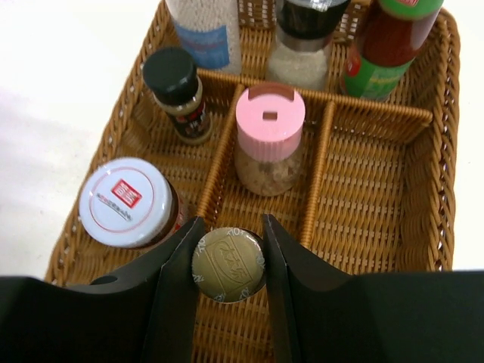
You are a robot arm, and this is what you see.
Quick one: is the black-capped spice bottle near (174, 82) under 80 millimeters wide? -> yes
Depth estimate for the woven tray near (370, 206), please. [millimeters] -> 281 millimeters
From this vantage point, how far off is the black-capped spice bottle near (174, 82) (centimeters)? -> 21.3 centimeters
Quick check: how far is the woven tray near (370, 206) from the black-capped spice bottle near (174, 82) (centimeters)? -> 20.6 centimeters
